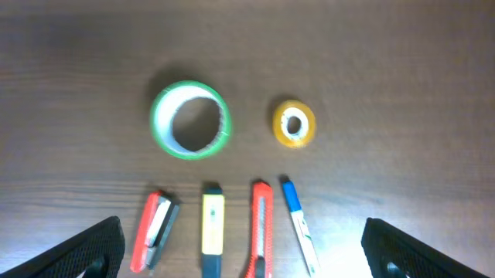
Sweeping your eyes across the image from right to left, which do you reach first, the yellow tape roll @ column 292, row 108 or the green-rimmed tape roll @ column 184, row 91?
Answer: the yellow tape roll
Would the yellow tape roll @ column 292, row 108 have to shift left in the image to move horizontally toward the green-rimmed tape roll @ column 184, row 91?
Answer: yes
